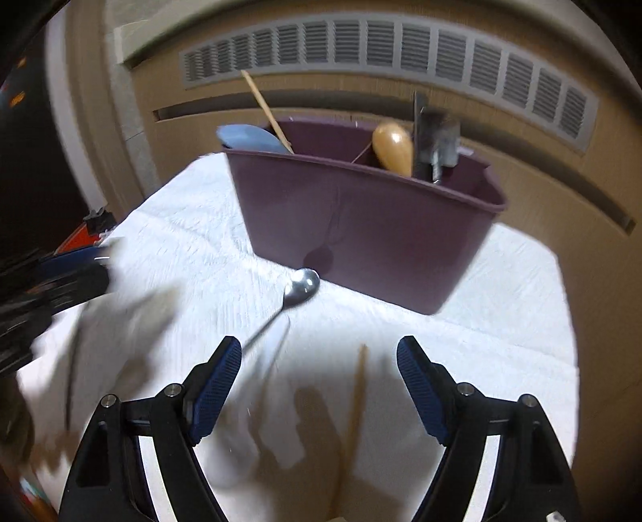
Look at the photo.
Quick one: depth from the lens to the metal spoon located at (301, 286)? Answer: Roughly 193 mm.
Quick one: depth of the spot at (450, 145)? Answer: Roughly 143 mm.
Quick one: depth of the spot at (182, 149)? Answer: Roughly 412 mm.
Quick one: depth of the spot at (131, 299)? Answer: Roughly 191 mm.
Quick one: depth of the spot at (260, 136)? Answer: Roughly 155 mm.
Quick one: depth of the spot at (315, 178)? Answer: Roughly 134 mm.
